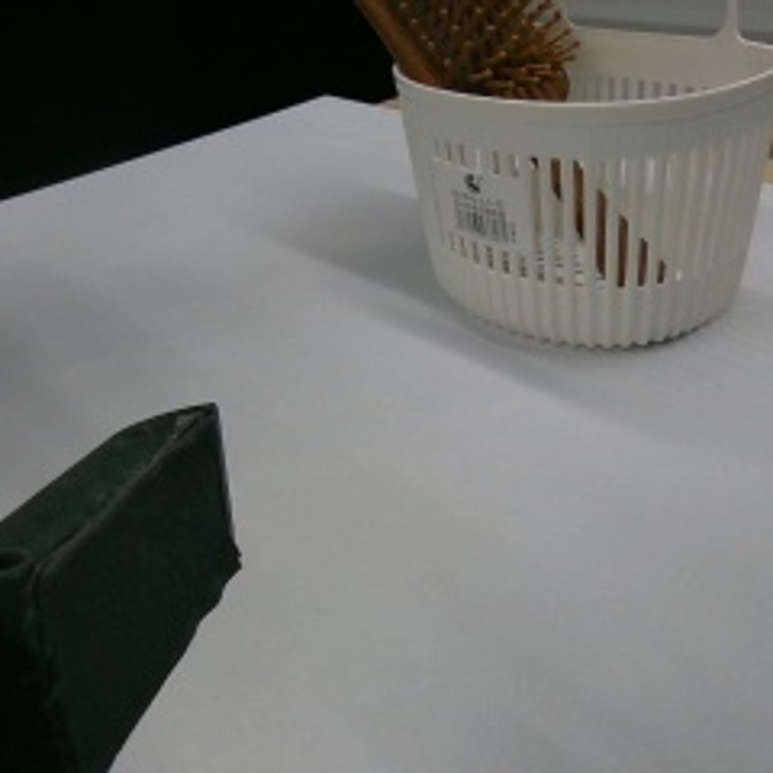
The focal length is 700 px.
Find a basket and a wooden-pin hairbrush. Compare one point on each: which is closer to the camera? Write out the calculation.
Basket: at (591, 191), depth: about 24.6 cm
Wooden-pin hairbrush: at (471, 46), depth: about 29.0 cm
Comparison: 24.6 < 29.0
Answer: basket
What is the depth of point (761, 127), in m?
0.255
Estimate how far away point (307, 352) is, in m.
0.307
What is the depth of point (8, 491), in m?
0.247
